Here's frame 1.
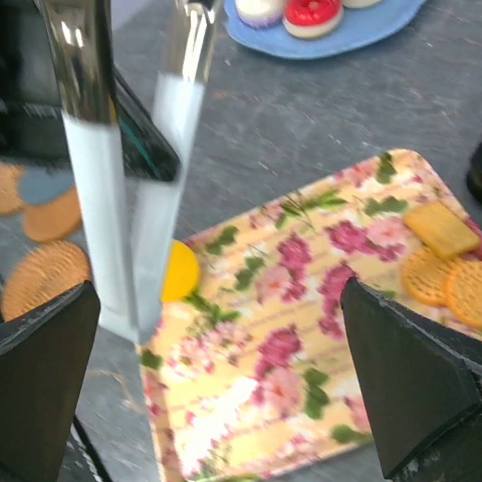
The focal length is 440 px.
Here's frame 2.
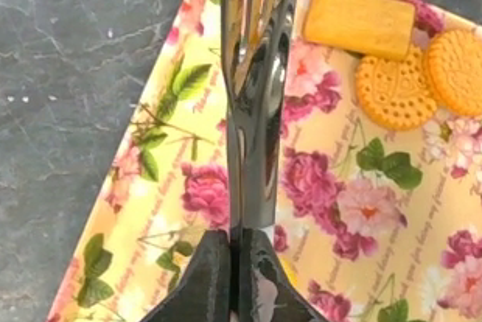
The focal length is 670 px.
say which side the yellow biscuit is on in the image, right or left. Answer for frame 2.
right
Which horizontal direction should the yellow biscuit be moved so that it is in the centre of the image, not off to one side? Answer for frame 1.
left
